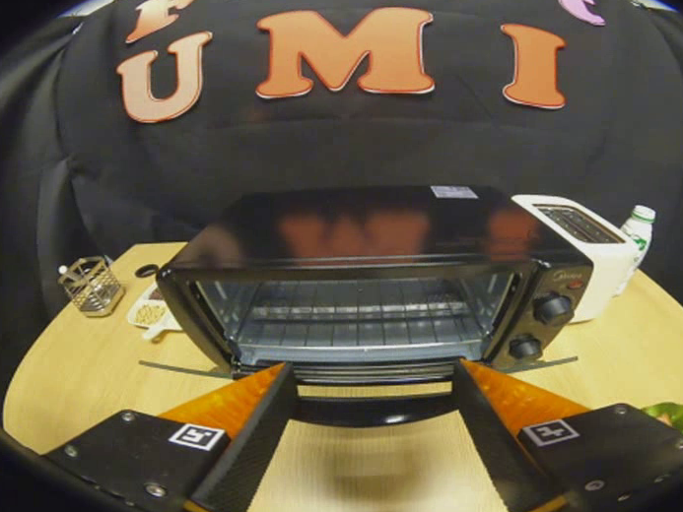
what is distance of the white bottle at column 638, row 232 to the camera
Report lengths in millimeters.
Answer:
From the lens, the white bottle at column 638, row 232 is about 339 mm away.
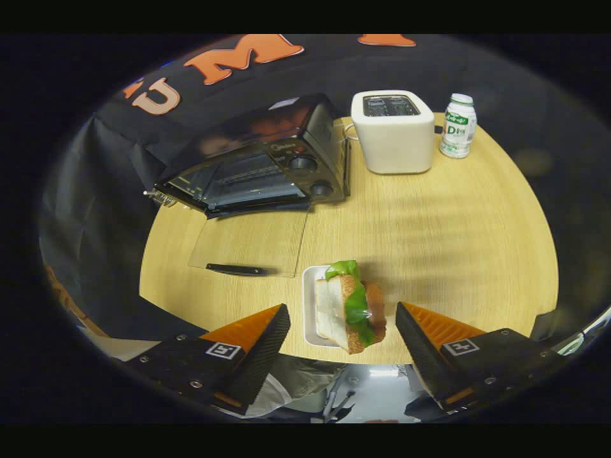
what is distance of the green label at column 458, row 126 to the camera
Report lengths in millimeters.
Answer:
From the lens, the green label at column 458, row 126 is about 252 mm away.
